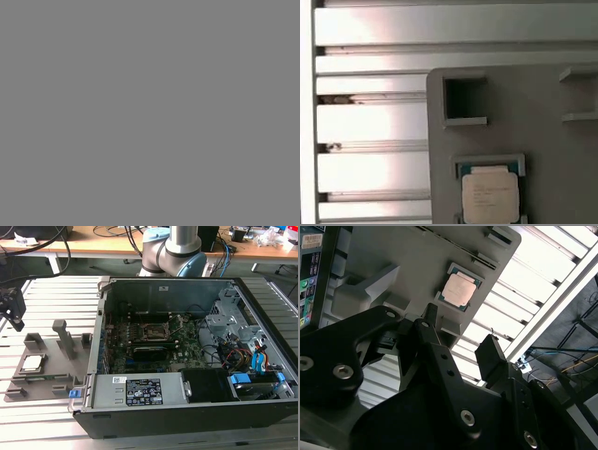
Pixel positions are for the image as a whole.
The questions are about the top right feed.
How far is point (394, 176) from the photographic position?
32.4 cm

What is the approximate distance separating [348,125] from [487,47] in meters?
0.13

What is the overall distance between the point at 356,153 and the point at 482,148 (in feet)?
0.34

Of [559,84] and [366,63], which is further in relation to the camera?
[366,63]

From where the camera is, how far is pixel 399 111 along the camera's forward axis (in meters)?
0.33

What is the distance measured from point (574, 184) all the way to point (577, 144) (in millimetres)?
32

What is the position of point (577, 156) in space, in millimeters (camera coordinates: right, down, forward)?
(103, 35, 303)

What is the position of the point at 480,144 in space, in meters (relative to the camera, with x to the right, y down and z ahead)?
(0.026, 0.026, 0.311)

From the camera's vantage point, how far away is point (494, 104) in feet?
1.02

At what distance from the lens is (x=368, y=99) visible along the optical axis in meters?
0.33

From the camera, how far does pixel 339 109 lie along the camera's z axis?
0.33 meters

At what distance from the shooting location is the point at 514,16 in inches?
12.53

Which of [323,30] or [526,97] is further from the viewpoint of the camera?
[323,30]

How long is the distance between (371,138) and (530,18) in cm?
16.2

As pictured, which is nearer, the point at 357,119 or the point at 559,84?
the point at 559,84

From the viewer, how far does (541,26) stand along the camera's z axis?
0.32 metres

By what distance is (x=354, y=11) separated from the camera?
331 mm
